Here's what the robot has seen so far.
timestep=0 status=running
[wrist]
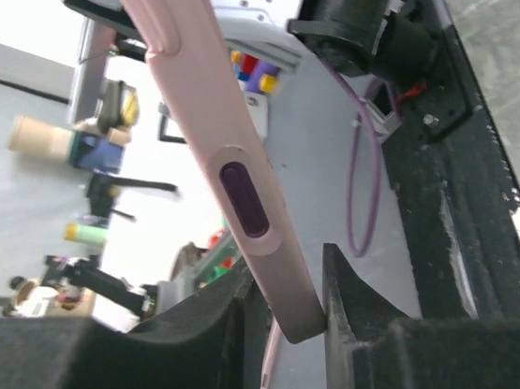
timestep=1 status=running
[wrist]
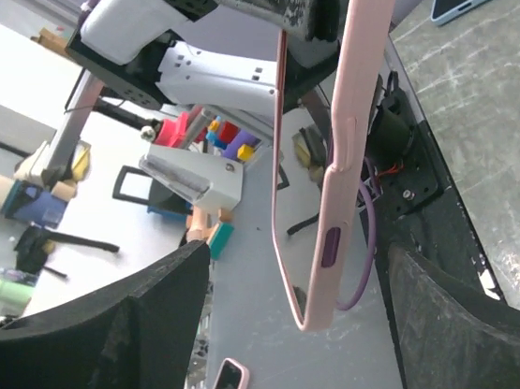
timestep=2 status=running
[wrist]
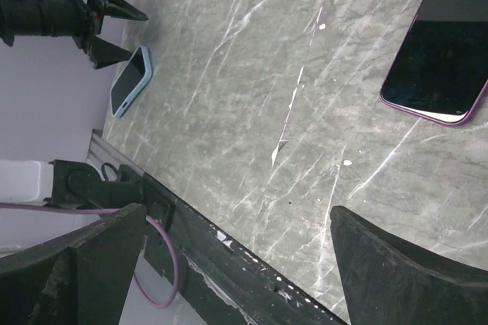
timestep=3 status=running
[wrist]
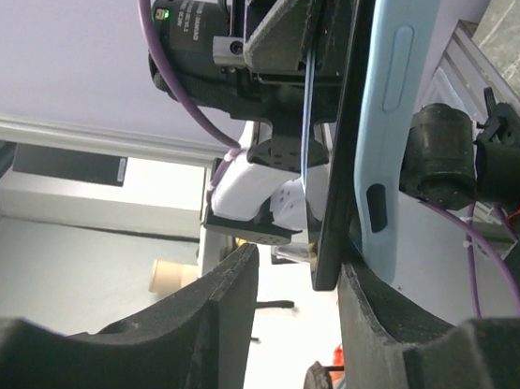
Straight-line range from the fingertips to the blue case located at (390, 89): 8.0cm.
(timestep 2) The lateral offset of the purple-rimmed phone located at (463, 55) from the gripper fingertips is 16.1cm to the right.
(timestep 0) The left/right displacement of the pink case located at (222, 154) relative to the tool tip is 1.2cm to the left.
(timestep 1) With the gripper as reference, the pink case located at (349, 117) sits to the right.
